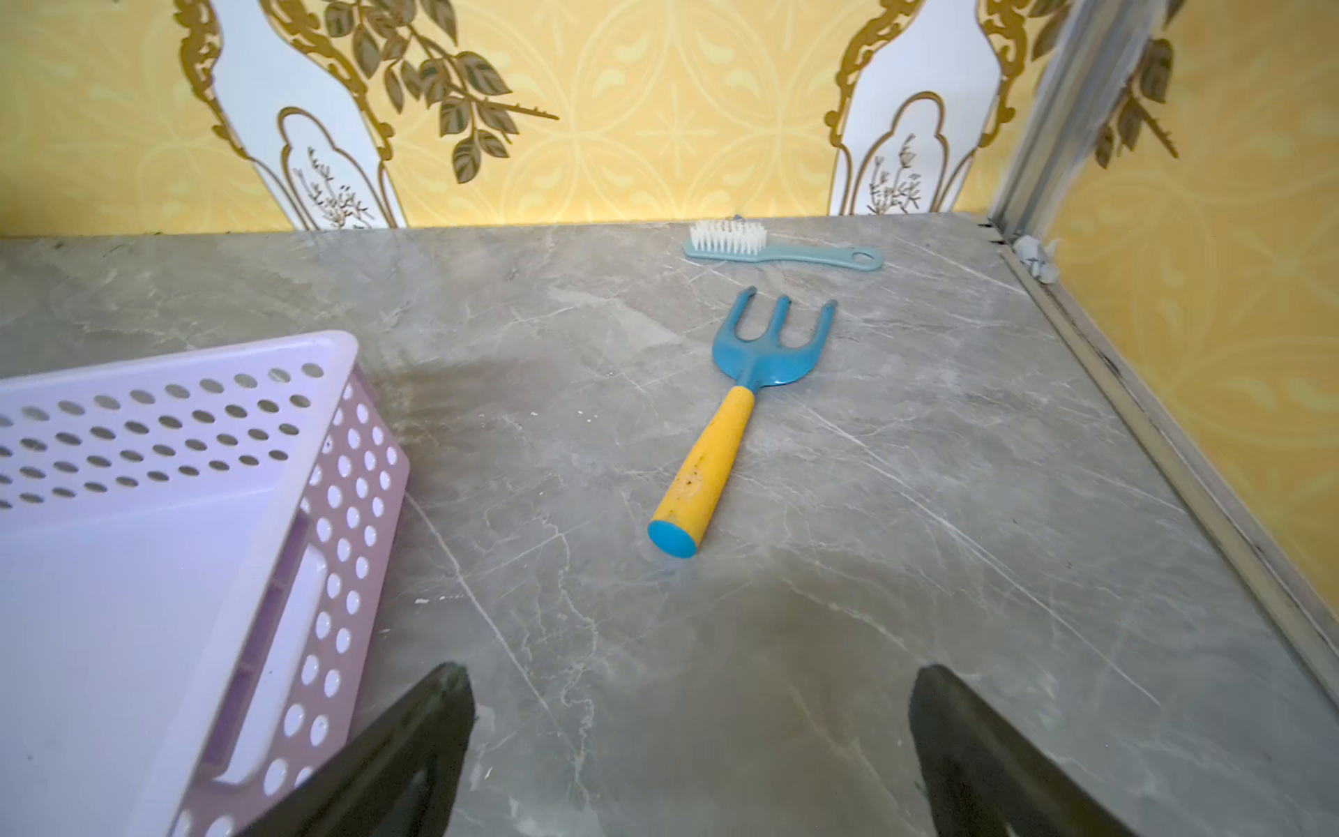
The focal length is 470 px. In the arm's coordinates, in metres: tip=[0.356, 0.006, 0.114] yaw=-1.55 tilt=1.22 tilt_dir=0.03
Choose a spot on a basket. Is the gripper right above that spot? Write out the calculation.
Basket: pixel (202, 478)
Where the gripper would land: (692, 785)
Error right in the image ≈ -0.267 m
Error up in the image ≈ 0.127 m
Image right, in the arm's axes = (cos(yaw), sin(yaw)) = (cos(-1.55), sin(-1.55)) = (0.021, -1.000)
Image up, in the arm's axes = (-sin(yaw), cos(yaw)) = (1.000, 0.021)
Move = error right * image right + error up * image up = -0.267 * (0.021, -1.000) + 0.127 * (1.000, 0.021) = (0.121, 0.270) m
New position = tip + move = (0.356, 0.006) + (0.121, 0.270) = (0.477, 0.276) m
Length of the move = sqrt(0.121^2 + 0.270^2) = 0.296 m
Lined up (within 0.02 m)? 0.296 >= 0.02, so no
